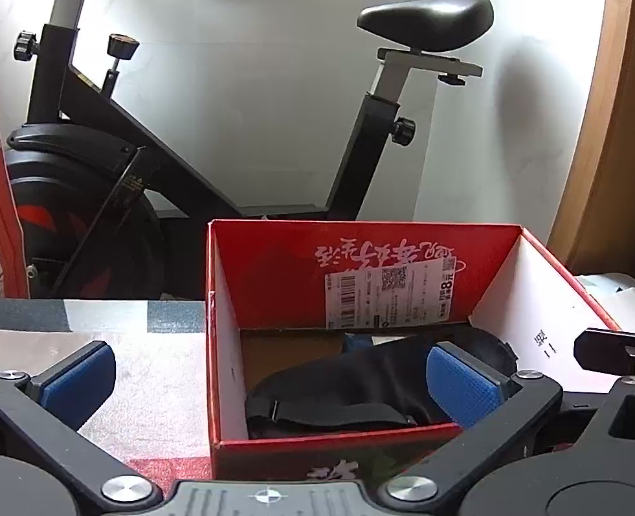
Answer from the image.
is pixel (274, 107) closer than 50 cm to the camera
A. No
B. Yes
A. No
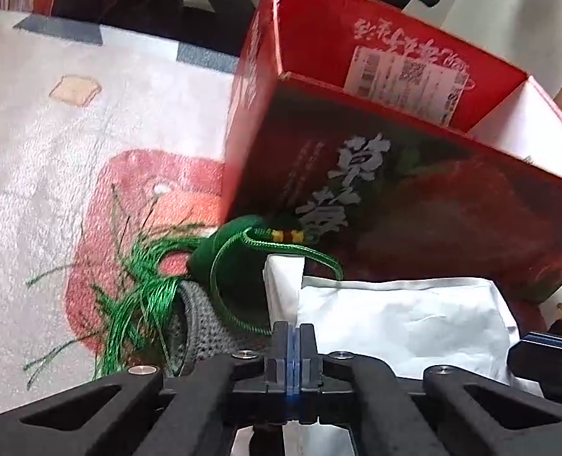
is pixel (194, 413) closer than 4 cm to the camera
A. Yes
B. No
B. No
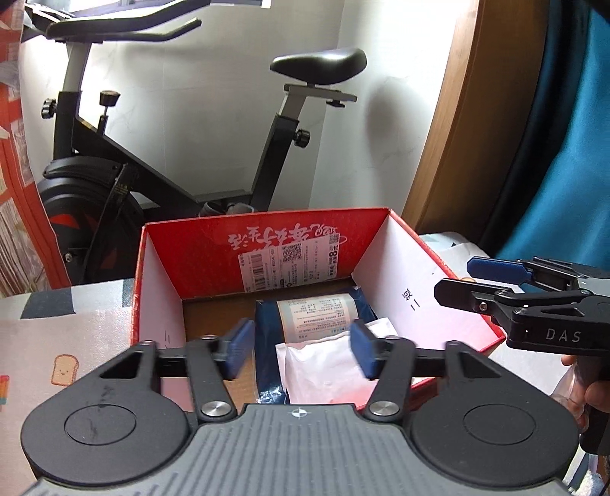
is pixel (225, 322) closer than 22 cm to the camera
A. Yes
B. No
B. No
